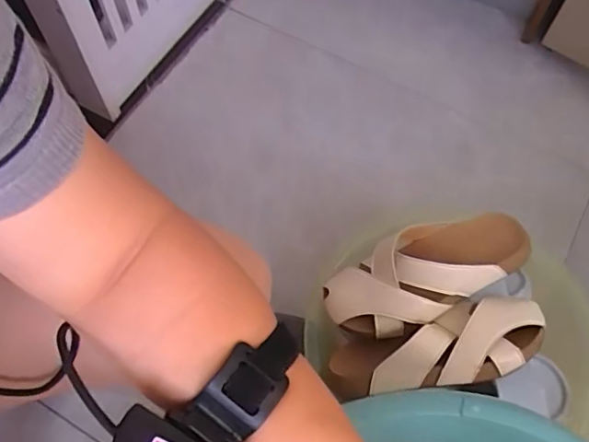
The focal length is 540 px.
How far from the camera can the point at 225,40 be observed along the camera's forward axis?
3.696ft

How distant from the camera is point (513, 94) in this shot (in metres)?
1.041

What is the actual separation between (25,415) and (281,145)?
2.073 feet

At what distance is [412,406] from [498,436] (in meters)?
0.067

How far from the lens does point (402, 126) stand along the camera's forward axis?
3.543 feet

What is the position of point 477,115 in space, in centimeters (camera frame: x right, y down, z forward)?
(35.1, -20.3, 104.2)

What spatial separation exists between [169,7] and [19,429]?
754 millimetres

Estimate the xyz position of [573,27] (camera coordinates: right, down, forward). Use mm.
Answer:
(519, -360, 1006)

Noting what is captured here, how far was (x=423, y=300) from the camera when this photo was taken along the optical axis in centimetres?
63.3

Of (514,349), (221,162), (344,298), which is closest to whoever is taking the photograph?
(514,349)

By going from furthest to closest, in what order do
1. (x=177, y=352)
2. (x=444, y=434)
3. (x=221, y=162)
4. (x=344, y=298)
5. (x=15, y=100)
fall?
(x=221, y=162) > (x=344, y=298) > (x=444, y=434) > (x=177, y=352) > (x=15, y=100)

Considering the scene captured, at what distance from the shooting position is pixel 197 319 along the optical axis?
292 mm

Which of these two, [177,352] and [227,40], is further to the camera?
[227,40]

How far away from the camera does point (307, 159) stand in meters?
1.040

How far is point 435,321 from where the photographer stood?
649mm

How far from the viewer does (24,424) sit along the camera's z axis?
77.3 centimetres

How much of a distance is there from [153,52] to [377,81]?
44.6 cm

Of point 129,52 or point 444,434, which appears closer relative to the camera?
point 444,434

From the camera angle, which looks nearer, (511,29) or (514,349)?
(514,349)

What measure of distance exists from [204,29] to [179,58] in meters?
0.083

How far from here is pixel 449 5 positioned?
3.884ft

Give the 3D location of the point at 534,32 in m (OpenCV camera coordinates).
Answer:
(0.486, -0.381, 1.097)

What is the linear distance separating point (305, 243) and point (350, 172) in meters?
0.162
